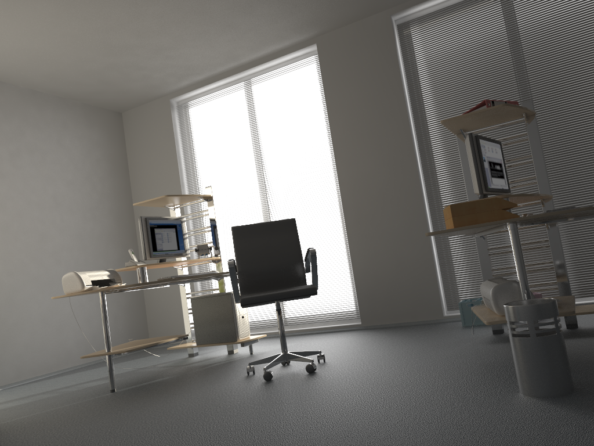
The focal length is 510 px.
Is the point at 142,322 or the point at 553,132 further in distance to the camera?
the point at 142,322

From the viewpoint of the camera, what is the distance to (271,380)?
3.22m

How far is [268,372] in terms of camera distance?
3205 mm

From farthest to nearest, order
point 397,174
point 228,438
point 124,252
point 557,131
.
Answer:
point 124,252 → point 397,174 → point 557,131 → point 228,438

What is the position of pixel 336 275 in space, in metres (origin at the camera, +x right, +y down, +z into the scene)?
(0.41, 0.55, 5.35)

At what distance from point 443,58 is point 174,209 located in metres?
2.91

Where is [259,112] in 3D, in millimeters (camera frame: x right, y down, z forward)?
(-422, -1220, 5708)

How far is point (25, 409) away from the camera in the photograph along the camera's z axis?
3490mm

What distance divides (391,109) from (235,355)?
106 inches

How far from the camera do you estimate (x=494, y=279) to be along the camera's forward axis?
114 inches

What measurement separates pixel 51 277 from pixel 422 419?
448 centimetres

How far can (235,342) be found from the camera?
172 inches

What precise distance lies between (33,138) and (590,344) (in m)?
5.32

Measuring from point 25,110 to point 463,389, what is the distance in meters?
5.09

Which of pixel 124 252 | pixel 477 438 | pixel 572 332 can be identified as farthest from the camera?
pixel 124 252

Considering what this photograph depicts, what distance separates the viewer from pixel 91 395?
12.0 feet

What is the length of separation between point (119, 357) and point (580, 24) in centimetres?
559

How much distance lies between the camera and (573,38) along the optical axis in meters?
4.25

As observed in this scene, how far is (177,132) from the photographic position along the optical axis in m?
6.24

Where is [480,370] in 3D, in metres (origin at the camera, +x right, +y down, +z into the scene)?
(0.94, 0.76, 2.65)

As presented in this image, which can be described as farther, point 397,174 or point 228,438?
point 397,174

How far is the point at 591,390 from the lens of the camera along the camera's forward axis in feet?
6.70

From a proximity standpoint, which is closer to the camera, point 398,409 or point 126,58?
point 398,409
